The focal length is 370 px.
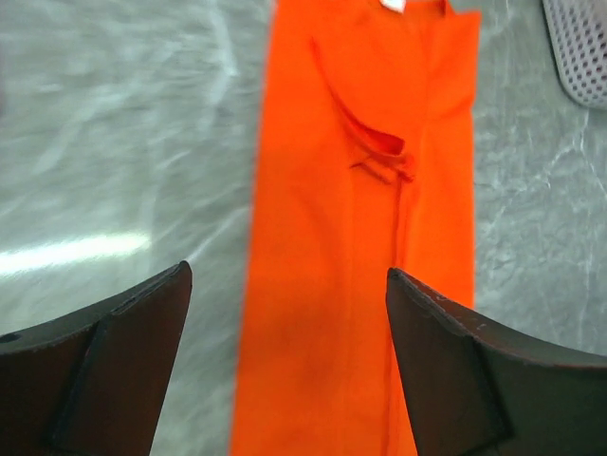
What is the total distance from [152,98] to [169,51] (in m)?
0.046

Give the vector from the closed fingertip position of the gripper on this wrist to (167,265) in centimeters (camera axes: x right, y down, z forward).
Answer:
(-10.3, 1.1, 15.1)

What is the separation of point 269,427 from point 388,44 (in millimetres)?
391

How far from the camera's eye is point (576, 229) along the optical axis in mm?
467

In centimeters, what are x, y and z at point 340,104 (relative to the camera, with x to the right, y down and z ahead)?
(3.7, -12.2, 36.1)

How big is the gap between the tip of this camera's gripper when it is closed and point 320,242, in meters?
0.195

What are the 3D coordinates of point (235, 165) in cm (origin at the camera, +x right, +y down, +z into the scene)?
(-5.9, -5.7, 32.9)

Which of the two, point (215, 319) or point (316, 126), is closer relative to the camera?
point (215, 319)

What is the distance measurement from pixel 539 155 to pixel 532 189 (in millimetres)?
48

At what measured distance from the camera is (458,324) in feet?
0.291

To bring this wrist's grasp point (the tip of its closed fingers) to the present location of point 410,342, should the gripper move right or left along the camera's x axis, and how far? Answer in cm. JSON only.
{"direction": "right", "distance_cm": 4.0}

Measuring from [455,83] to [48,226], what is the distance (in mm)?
422

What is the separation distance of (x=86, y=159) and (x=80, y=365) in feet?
0.854

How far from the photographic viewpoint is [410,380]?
11.7 centimetres

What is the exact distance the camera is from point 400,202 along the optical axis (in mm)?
374

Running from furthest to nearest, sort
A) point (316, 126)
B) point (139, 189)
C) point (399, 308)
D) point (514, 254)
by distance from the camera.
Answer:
1. point (514, 254)
2. point (316, 126)
3. point (139, 189)
4. point (399, 308)

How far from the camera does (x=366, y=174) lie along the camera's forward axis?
0.368 meters

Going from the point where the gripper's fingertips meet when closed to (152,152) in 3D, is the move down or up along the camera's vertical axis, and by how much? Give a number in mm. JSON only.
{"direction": "up", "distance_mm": 82}

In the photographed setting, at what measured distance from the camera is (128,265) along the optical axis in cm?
29.1

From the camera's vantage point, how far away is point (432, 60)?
1.337 feet

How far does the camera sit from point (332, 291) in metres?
0.343

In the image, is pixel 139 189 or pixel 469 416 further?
pixel 139 189

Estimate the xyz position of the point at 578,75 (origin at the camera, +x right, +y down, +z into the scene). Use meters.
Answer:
(0.344, -0.193, 0.458)

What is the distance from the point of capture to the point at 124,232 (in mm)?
293

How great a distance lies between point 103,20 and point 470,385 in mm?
369

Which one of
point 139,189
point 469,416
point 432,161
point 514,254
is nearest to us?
point 469,416

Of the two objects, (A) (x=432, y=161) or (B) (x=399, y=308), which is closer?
(B) (x=399, y=308)
